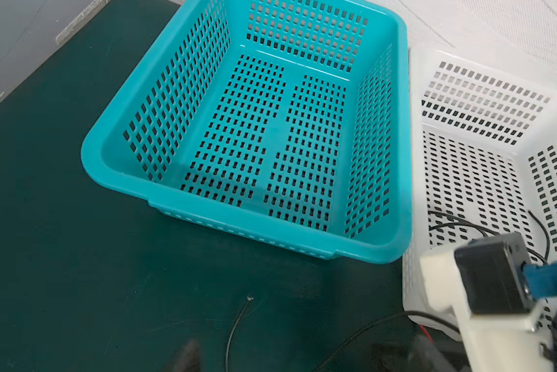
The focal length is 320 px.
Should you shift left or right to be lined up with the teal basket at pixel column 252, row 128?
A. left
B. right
A.
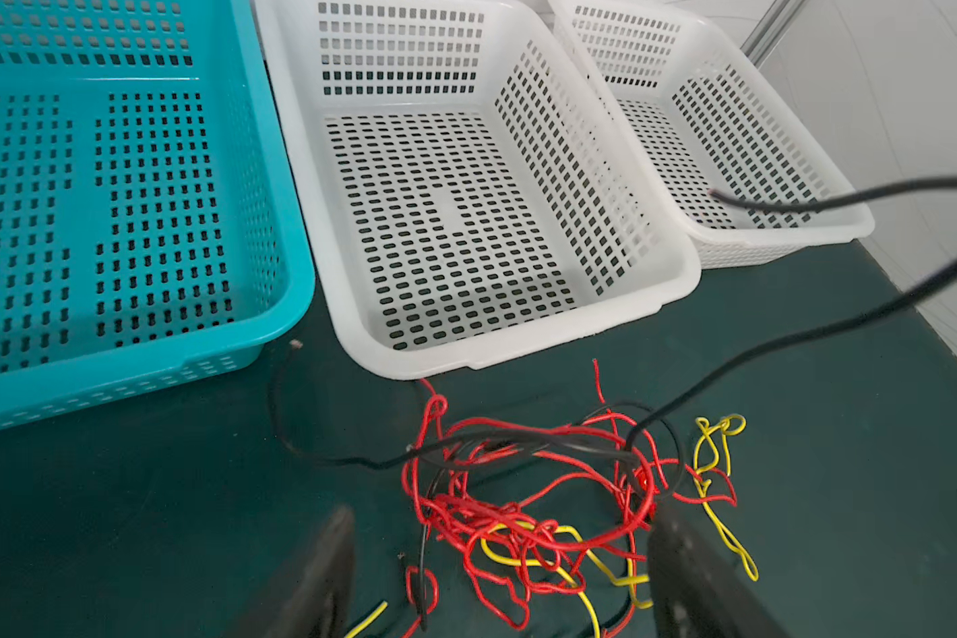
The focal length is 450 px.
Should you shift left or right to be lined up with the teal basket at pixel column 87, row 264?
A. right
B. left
B.
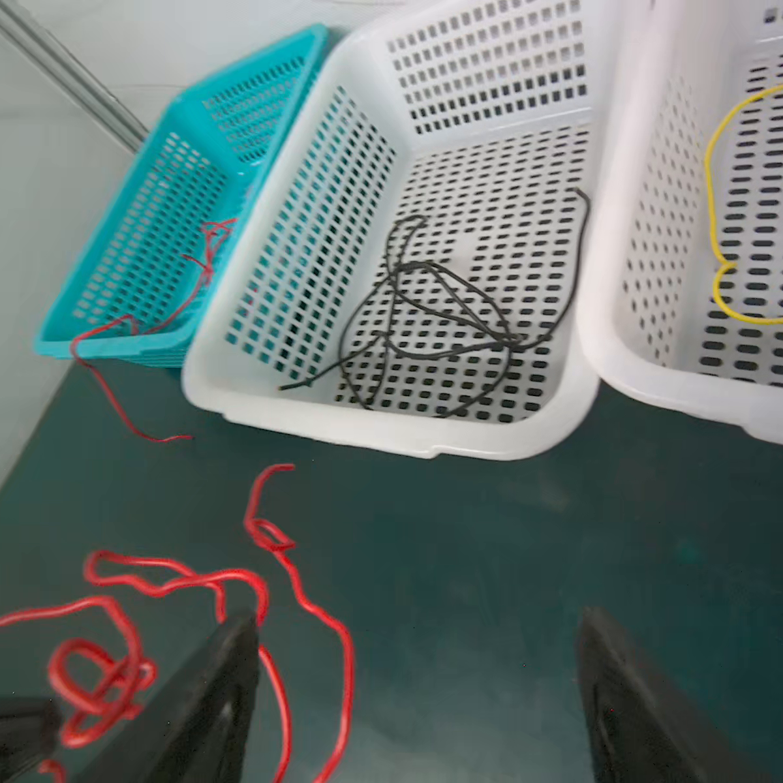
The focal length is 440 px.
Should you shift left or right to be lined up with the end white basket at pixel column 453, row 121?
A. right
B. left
A.
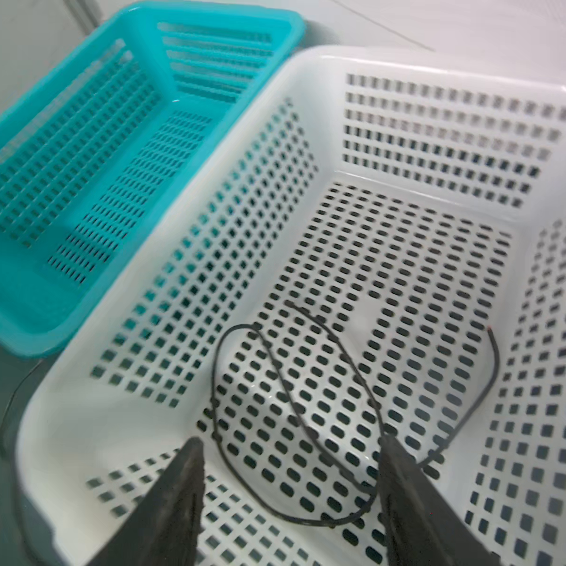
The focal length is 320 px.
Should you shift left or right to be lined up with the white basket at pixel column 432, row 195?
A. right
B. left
A.
